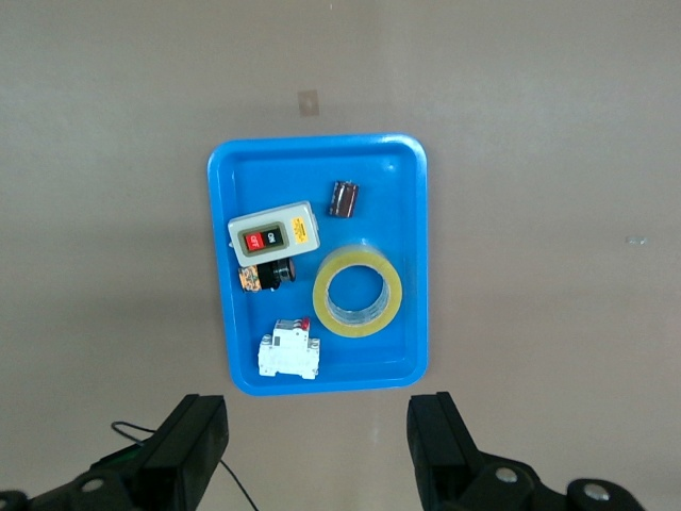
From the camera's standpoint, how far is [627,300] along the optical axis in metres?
0.580

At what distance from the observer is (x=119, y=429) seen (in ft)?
1.928

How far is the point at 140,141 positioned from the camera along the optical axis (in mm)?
504

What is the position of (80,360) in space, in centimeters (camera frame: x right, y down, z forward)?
(-36.2, 13.8, 56.2)

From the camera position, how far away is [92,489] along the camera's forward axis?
97mm

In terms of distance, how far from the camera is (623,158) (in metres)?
0.536

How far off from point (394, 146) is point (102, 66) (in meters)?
0.359

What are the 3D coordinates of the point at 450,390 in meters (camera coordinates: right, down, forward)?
(0.155, 0.189, 0.599)

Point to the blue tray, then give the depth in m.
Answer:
[395,192], 0.532 m

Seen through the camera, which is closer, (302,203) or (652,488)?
(302,203)

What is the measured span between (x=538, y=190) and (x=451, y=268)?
0.153m

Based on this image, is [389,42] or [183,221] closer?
[389,42]

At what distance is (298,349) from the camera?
53.5 cm

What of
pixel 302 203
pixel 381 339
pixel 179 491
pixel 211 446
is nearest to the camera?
pixel 179 491

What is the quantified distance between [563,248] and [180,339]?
53.8 cm

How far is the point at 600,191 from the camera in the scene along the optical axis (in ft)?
1.785

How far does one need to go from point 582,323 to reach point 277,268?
43.7cm

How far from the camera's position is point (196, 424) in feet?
0.470
